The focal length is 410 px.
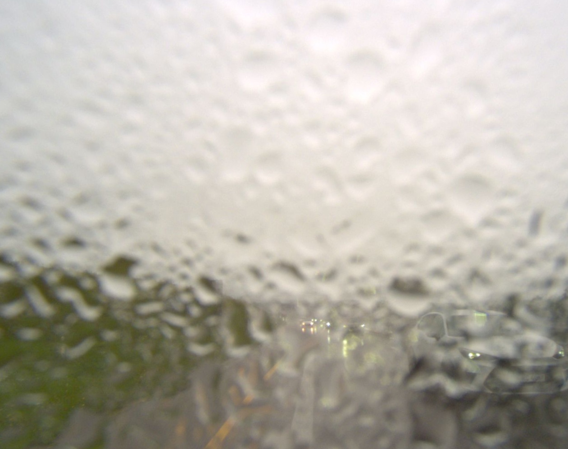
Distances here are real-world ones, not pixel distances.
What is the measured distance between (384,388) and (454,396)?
5.25ft

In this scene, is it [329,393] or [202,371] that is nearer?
[329,393]

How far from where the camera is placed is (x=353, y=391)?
8.08 meters

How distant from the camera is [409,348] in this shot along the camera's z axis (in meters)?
9.24

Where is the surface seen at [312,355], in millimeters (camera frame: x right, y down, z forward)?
(1202, 5354, 16170)

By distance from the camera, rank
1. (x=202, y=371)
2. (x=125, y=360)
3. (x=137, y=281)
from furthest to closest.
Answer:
(x=137, y=281) > (x=125, y=360) > (x=202, y=371)

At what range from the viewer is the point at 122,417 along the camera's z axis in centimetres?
717

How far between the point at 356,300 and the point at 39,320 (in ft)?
167

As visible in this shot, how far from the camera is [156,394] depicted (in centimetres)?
891

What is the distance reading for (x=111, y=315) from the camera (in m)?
35.7

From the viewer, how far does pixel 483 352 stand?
6.93m

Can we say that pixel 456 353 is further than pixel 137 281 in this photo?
No

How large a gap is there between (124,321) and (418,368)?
3274 centimetres

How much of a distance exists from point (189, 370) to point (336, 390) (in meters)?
5.39

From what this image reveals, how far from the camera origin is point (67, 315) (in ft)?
106

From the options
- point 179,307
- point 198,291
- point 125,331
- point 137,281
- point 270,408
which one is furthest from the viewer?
point 198,291

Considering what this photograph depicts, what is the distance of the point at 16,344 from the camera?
86.3 ft

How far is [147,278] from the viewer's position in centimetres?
4903

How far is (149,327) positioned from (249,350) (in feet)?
63.8

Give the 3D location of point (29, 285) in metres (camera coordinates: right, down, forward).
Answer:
(-19.96, 4.97, 33.60)

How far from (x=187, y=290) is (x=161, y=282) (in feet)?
14.4

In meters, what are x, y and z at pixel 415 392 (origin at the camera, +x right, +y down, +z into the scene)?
(2.75, 3.46, 7.85)

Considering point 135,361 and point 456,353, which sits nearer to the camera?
point 456,353
